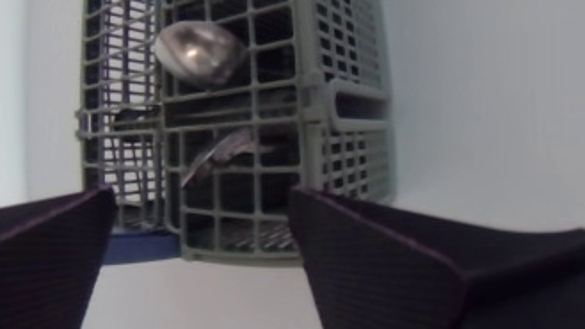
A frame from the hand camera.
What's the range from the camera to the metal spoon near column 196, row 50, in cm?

14.2 cm or so.

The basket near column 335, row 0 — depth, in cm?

The camera is 17.2 cm from the basket near column 335, row 0.

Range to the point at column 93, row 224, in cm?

I'd estimate 8.5 cm.

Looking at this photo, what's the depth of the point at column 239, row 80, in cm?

Estimated at 15.9 cm.

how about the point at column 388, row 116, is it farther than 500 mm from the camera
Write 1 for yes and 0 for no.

0

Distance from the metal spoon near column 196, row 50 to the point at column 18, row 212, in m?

They're about 0.097 m apart.

